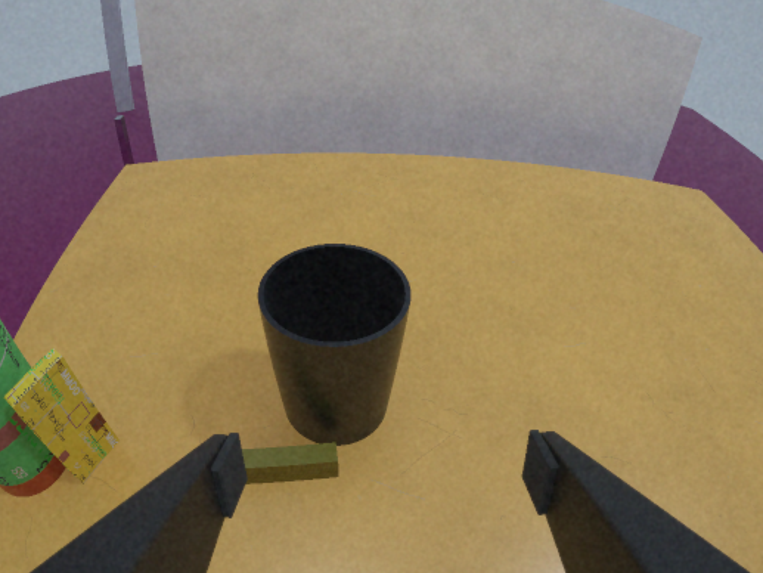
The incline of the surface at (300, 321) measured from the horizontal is 87°.
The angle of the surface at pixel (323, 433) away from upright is 3°.
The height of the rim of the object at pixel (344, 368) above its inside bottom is 3.2 in.
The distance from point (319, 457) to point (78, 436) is 5.0 in.
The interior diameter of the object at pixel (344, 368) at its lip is 2.5 in.
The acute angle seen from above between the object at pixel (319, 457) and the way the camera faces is 77°.
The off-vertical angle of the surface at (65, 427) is 0°.
